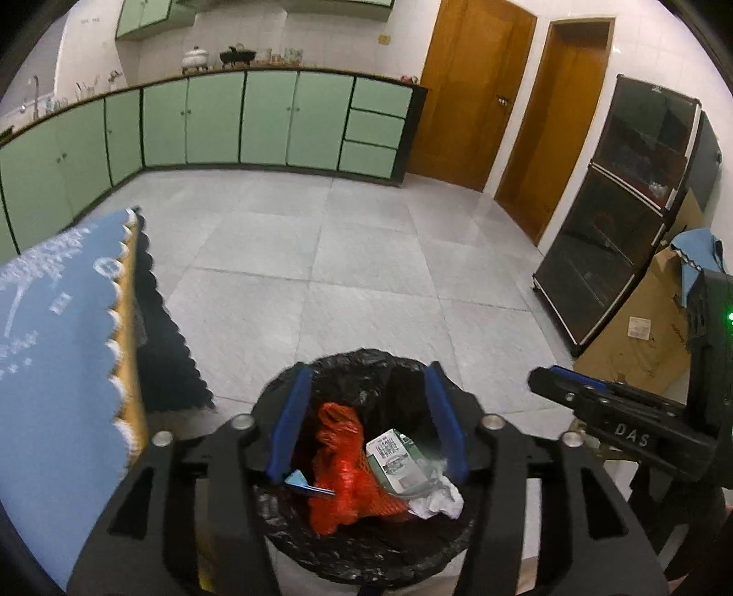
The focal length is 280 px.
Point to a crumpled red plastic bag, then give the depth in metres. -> (x=341, y=477), 0.35 m
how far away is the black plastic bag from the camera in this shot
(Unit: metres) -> 0.42 m.
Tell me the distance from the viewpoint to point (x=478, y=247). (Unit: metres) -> 1.50 m.
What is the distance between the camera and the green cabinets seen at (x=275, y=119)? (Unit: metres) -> 1.54 m.
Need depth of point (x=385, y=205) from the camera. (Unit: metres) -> 1.65 m.
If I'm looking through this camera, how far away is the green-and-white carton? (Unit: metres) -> 0.40 m.
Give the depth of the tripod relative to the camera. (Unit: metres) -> I don't see any tripod in this image.
